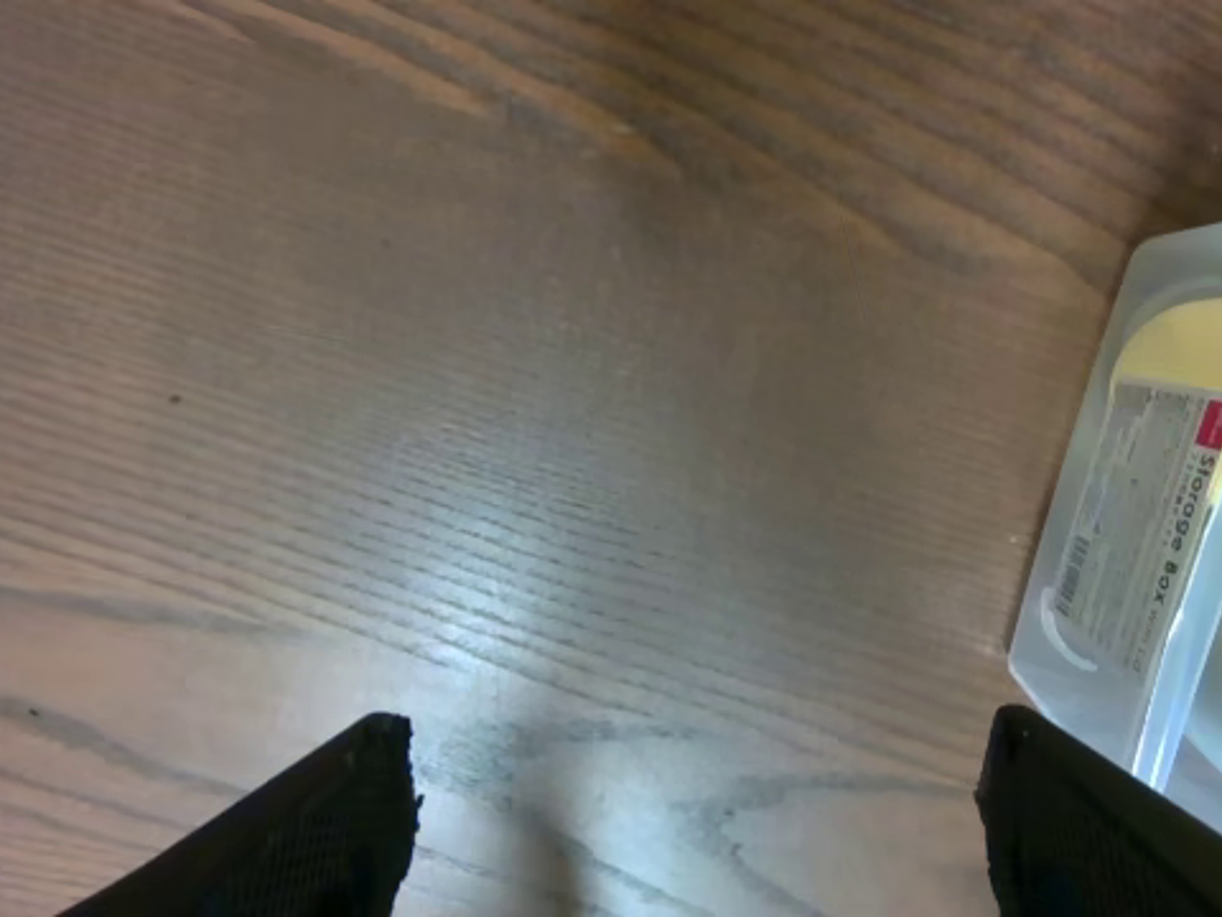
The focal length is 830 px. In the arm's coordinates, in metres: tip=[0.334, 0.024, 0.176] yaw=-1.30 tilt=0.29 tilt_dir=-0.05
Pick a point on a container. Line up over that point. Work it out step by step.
Container: pixel (1179, 436)
Going straight down, the gripper lands at: (627, 458)
Offset right in the picture ≈ 0.147 m
Offset up in the picture ≈ 0.018 m
Picture right, in the arm's axes = (cos(yaw), sin(yaw)) = (cos(-1.30), sin(-1.30)) = (0.267, -0.964)
Picture up, in the arm's axes = (-sin(yaw), cos(yaw)) = (0.964, 0.267)
Move = offset right × picture right + offset up × picture up = 0.147 × (0.267, -0.964) + 0.018 × (0.964, 0.267) = (0.057, -0.137) m
New position = tip + move = (0.334, 0.024) + (0.057, -0.137) = (0.391, -0.113) m
Distance to move = √(0.057² + (-0.137)²) = 0.148 m
Lined up to begin with (within 0.02 m)? 0.148 ≥ 0.02, so no
